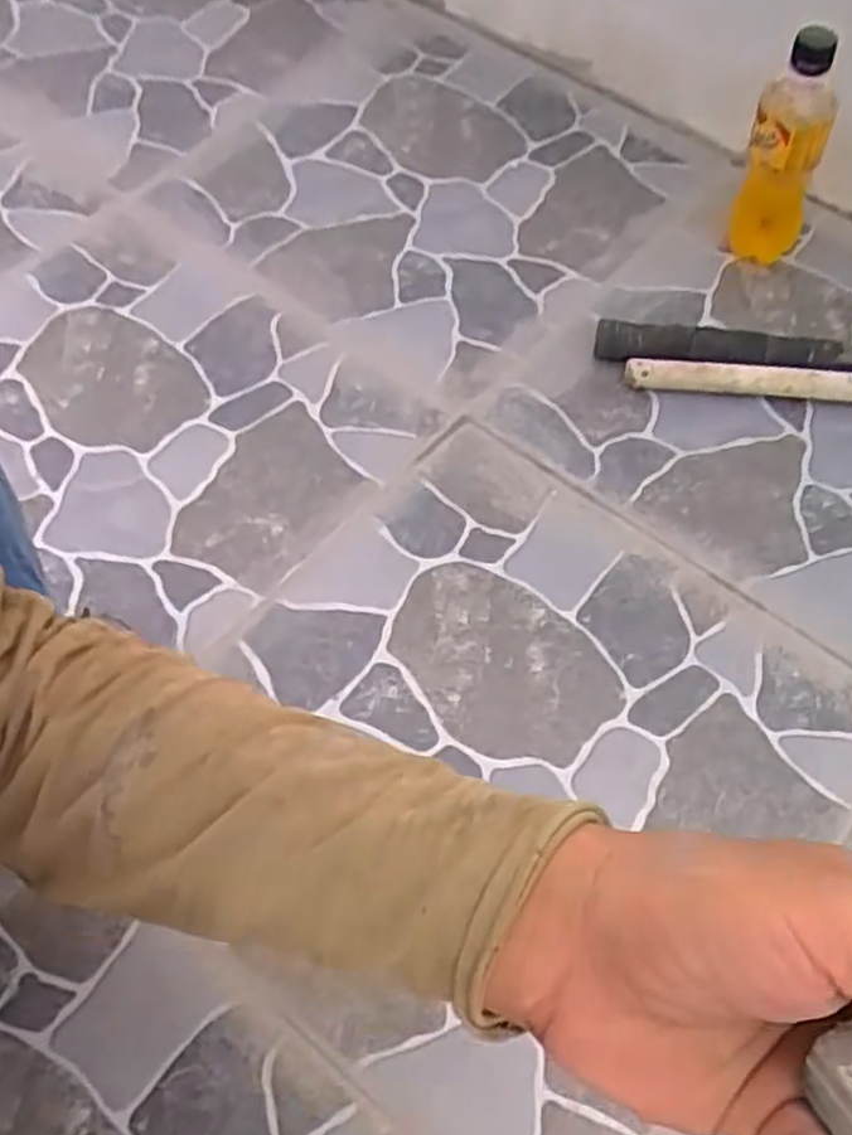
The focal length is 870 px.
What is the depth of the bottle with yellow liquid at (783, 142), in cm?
68.6
